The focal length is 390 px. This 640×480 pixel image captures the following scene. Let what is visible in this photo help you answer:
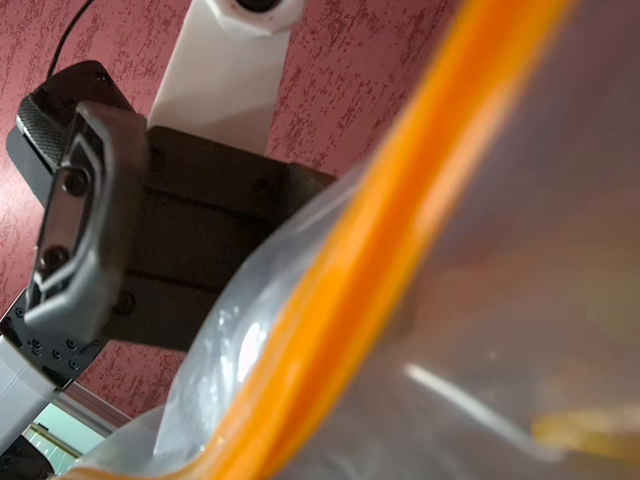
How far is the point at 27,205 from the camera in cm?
53.7

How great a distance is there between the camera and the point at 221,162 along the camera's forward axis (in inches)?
5.28

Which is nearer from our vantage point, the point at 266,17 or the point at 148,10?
the point at 266,17

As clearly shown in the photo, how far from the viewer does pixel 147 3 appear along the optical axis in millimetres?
475

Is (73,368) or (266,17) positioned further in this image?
(73,368)

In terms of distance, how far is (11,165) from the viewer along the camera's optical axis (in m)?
0.518

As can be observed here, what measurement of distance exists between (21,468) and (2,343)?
0.171 meters

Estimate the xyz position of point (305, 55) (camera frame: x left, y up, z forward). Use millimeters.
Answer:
(22, 226, 513)

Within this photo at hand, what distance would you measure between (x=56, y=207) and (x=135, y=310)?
0.131 feet

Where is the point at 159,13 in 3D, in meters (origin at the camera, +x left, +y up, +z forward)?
(0.215, 0.286, 0.480)

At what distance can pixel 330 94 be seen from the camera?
0.529 metres

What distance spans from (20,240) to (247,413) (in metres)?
0.672

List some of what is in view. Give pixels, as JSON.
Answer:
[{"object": "strip", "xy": [332, 357]}]

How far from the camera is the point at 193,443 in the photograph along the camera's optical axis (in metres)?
0.088

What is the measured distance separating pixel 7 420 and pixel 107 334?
0.211 metres

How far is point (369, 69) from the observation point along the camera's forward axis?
525 mm

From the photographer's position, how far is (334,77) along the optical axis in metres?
0.523
